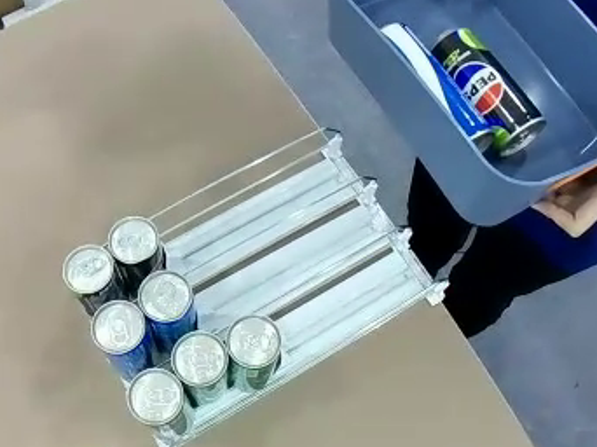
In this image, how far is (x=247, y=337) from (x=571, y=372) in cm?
142.7

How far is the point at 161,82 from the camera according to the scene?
0.85 m

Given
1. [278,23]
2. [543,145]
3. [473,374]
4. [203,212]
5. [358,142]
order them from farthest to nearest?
1. [278,23]
2. [358,142]
3. [203,212]
4. [473,374]
5. [543,145]

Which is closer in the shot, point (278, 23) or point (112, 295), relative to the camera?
point (112, 295)

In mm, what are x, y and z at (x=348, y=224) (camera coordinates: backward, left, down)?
(-778, -61, 1)

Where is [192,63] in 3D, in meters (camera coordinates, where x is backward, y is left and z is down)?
(-0.870, 0.148, -0.229)

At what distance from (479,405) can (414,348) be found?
0.10 metres

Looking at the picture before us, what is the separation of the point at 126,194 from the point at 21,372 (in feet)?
0.84

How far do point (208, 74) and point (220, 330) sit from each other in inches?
14.66

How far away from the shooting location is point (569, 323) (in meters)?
1.74

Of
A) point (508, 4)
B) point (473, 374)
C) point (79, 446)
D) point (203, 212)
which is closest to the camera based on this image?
point (508, 4)

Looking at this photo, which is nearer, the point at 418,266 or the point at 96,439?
the point at 96,439

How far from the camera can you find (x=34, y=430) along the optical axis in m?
0.64

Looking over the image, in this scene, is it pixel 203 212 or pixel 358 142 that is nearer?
pixel 203 212

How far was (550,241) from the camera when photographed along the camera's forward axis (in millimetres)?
825

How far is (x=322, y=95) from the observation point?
194.3cm

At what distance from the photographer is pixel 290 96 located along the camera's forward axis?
2.812 ft

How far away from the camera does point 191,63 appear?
87.0 centimetres

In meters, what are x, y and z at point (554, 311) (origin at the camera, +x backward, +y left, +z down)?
(-1.747, -0.758, 0.246)

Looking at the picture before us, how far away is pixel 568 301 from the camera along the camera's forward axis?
176.5 cm

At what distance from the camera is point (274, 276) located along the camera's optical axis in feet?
2.42

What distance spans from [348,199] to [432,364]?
8.99 inches

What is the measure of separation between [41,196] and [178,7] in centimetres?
36.2
